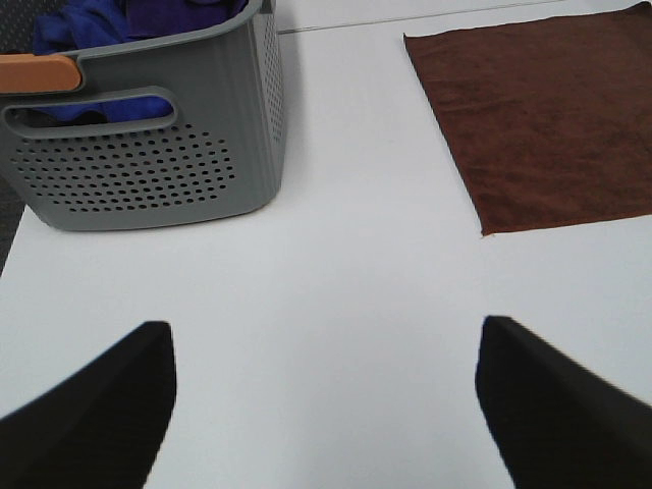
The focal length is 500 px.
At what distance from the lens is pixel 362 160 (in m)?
0.516

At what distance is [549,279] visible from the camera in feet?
1.353

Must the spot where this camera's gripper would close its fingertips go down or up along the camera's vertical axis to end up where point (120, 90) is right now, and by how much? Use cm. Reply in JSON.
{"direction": "up", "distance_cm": 12.1}

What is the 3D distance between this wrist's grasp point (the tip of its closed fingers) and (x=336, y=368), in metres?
0.266

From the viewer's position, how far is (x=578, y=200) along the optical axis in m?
0.463

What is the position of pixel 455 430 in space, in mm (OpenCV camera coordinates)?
(89, 141, 342)

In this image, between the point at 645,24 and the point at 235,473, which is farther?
the point at 645,24

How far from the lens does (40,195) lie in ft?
1.404

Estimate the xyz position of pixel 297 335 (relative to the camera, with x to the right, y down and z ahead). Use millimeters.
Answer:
(-20, 89, 394)

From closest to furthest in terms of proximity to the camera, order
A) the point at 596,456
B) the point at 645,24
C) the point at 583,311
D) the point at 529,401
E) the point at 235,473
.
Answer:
the point at 596,456
the point at 529,401
the point at 235,473
the point at 583,311
the point at 645,24

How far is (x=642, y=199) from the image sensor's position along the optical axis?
0.459 metres

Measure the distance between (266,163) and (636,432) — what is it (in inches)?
15.37

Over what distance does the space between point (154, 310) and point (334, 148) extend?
0.794ft

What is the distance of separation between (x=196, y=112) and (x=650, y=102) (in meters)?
0.476

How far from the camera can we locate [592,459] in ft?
0.246

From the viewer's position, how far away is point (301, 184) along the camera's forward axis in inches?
19.66

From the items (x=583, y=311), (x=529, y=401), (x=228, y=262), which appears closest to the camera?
(x=529, y=401)

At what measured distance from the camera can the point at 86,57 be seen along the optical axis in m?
0.318

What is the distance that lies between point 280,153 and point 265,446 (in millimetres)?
270

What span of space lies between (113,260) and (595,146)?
1.559 ft

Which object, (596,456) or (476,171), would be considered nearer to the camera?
(596,456)

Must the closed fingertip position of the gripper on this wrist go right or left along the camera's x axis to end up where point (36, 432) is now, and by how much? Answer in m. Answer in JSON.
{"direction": "left", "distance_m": 0.041}

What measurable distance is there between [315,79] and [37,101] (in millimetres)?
337

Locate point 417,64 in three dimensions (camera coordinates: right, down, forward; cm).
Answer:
(11.3, -19.1, 61.4)

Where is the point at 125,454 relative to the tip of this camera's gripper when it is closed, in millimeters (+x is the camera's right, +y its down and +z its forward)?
(-37, 11, -27)

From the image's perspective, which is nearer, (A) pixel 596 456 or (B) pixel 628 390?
(A) pixel 596 456

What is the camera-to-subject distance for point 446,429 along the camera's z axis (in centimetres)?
34.3
